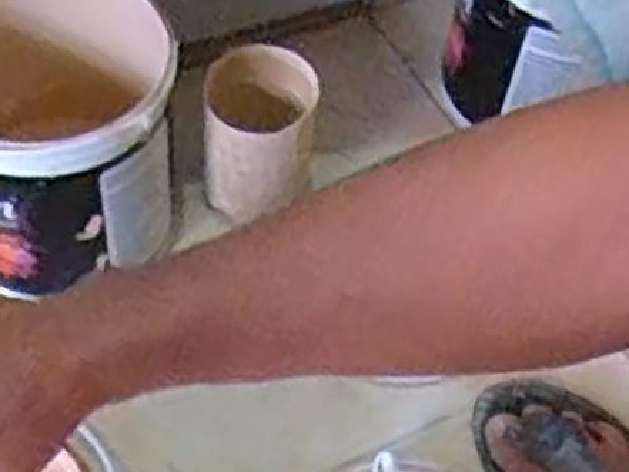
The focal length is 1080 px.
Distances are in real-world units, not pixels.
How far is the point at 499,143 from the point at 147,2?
44.8cm

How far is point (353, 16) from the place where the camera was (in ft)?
3.386

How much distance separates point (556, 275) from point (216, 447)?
44.8cm

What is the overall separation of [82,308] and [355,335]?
10.6 cm

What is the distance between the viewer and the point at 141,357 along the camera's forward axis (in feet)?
1.349

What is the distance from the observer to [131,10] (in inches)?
30.48

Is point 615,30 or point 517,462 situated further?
point 517,462

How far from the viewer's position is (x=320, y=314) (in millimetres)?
391

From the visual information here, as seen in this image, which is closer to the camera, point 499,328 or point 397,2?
point 499,328

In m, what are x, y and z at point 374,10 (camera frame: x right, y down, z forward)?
(0.057, -0.214, 1.034)

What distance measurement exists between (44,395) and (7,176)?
30.9cm

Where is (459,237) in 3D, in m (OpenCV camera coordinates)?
(0.049, 0.000, 0.368)

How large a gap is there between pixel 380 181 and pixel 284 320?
0.061 m

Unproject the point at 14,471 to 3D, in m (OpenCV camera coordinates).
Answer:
(-0.118, 0.093, 0.423)

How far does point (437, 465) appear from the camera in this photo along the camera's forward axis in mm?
745

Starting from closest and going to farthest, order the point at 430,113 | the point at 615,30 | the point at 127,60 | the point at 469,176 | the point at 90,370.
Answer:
the point at 469,176 → the point at 90,370 → the point at 615,30 → the point at 127,60 → the point at 430,113

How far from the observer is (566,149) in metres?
0.360

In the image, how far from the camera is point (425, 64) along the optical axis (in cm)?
101.9

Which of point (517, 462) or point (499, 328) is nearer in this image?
point (499, 328)

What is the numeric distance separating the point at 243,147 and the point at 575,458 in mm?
316

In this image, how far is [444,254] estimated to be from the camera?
370 mm

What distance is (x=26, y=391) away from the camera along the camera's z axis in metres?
0.416

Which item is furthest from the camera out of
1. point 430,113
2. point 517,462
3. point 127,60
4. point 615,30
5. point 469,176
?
point 430,113
